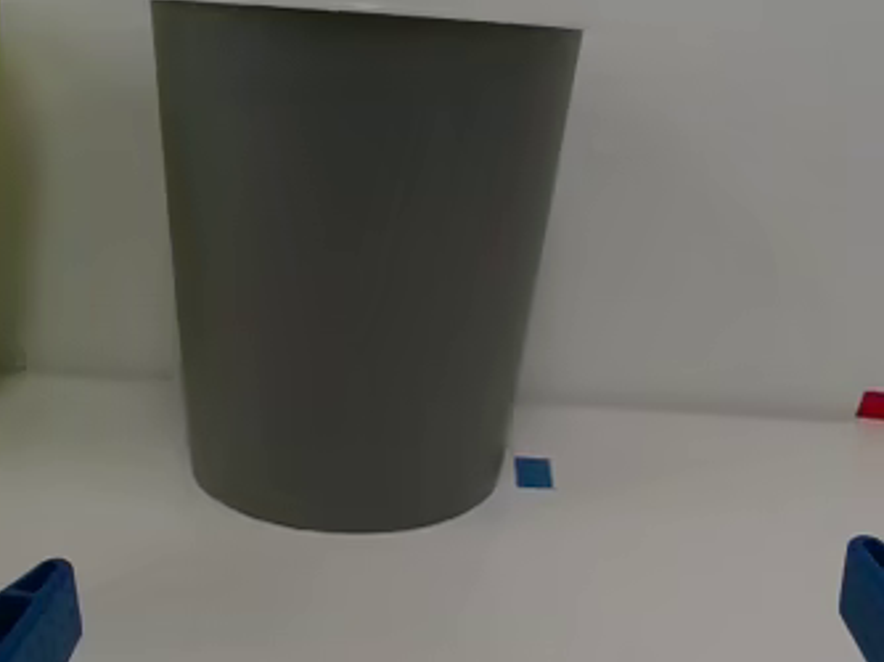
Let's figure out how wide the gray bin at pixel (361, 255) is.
The gray bin at pixel (361, 255) has a width of 167 millimetres.
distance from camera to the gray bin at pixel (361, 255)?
Measured from the camera, the gray bin at pixel (361, 255) is 423 millimetres away.
